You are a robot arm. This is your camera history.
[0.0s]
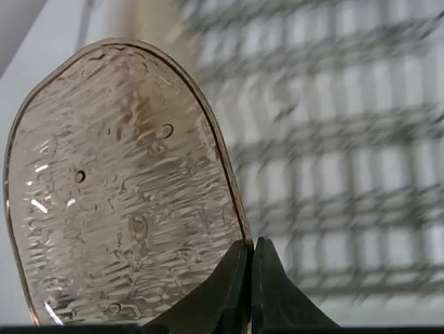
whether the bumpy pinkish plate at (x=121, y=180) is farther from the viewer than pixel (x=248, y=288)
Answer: yep
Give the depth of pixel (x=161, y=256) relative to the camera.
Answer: 16.5 cm
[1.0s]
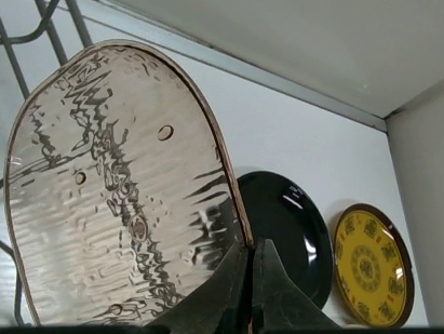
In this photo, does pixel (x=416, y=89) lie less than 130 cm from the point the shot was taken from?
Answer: yep
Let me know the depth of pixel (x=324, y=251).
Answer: 41.9 cm
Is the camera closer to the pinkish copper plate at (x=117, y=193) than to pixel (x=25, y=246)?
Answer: yep
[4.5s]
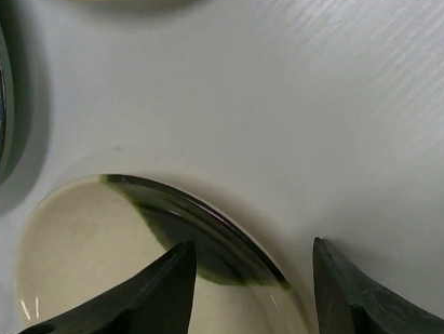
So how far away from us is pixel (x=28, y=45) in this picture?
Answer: 18.2 cm
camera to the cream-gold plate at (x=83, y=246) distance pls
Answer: 19.5 cm
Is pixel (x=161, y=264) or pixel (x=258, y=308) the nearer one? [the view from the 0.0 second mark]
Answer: pixel (x=258, y=308)
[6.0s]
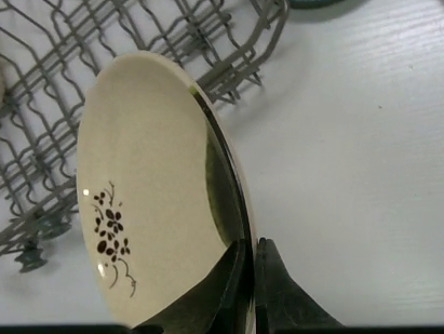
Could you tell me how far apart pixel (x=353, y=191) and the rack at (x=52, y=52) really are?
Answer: 34.9 cm
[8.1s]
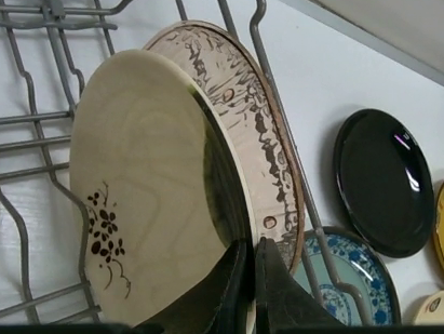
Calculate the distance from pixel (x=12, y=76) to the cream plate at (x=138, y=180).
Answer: 11.1 cm
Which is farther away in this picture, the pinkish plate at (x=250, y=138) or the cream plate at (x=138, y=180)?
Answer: the cream plate
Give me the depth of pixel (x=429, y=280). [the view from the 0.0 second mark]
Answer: 33.9 cm
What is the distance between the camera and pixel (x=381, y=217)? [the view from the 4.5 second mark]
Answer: 13.5 cm
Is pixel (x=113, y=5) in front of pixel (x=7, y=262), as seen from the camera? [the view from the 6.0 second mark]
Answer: yep
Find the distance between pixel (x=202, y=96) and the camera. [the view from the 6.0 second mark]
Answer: 15.0 cm
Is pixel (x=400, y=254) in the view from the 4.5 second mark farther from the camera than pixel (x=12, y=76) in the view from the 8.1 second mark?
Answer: nope
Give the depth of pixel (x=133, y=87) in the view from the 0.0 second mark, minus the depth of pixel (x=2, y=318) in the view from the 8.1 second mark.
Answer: -5.9 cm
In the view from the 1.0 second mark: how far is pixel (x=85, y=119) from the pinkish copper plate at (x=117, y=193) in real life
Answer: 3.4 cm
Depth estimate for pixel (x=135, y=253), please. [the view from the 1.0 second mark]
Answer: 16.7 cm
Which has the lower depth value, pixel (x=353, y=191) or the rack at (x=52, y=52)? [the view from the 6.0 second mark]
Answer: pixel (x=353, y=191)
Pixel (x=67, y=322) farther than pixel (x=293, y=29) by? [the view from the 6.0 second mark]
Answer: 11.5 cm
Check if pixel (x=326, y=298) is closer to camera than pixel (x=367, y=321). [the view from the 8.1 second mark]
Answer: nope
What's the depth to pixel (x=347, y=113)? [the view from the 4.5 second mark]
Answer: 13.2 cm
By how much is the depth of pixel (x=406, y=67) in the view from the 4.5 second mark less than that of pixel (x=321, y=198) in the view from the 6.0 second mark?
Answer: 24.6 cm
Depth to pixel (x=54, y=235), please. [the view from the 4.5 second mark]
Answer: 19.7 cm
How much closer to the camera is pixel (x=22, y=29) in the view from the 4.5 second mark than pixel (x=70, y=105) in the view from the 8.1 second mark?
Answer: 9.0 cm
